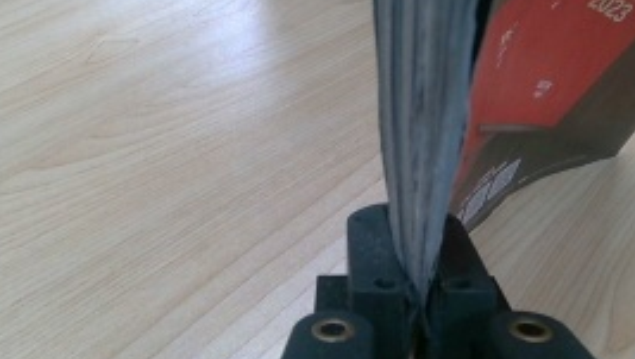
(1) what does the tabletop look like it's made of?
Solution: light wood or wood-look laminate
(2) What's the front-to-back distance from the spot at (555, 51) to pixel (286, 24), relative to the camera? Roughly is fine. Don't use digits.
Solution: One hundred fifty-nine millimetres
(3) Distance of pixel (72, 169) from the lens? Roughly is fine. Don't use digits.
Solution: Two hundred forty-eight millimetres
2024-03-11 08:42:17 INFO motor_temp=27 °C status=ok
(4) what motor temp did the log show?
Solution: the log showed a motor temp of 27 °C.
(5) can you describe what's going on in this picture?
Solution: a black gripper is holding something upright that looks like a stack of pages seen edge-on, a bit blurry up close. to the right there's a curved red and dark brown printed surface with some white markings. the rest of the view is mostly a pale wood-grain surface.
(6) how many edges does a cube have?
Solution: a cube has 12 edges.
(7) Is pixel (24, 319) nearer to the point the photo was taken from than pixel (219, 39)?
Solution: Yes
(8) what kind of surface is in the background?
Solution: it's a pale surface with a wood-grain pattern.
